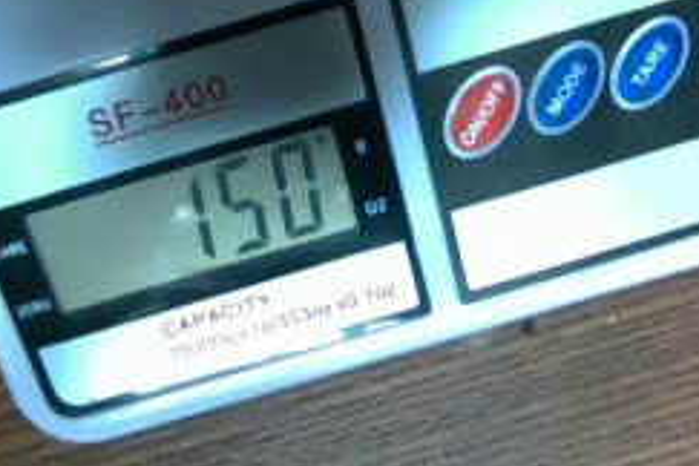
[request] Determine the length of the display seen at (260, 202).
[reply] Best guess, 0.052 m.
